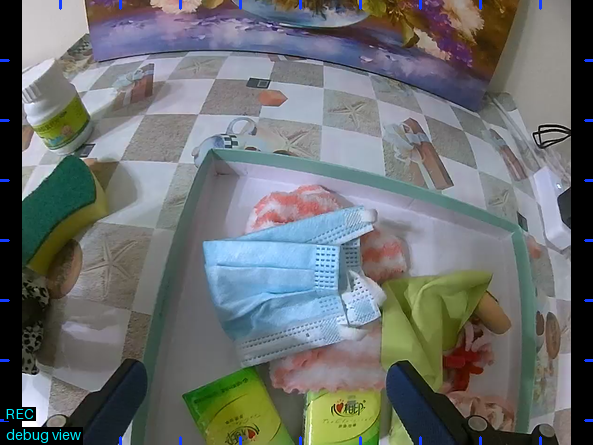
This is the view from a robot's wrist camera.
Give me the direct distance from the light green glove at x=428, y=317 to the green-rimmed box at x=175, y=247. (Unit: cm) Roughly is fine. 17 centimeters
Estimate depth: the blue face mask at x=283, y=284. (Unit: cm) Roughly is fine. 14 centimeters
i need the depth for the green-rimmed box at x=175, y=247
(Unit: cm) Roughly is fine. 17 centimeters
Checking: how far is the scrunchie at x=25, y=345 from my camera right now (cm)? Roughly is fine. 12 centimeters
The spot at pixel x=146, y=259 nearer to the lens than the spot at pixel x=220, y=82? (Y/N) Y
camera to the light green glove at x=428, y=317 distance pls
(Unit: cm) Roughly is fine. 17 centimeters
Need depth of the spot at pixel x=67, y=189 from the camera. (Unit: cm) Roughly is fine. 18 centimeters
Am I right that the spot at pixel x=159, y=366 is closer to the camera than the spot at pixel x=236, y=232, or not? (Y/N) Y
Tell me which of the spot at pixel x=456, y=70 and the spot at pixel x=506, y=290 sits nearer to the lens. the spot at pixel x=506, y=290
